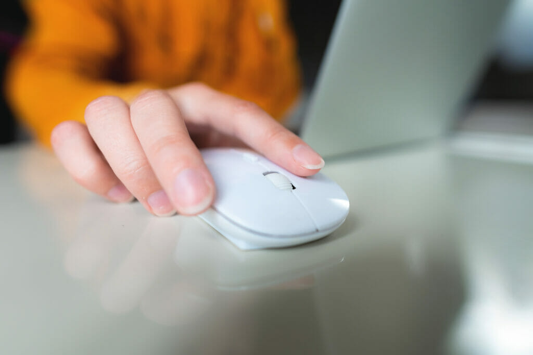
the white wireless mouse depth value ... 21.5 cm
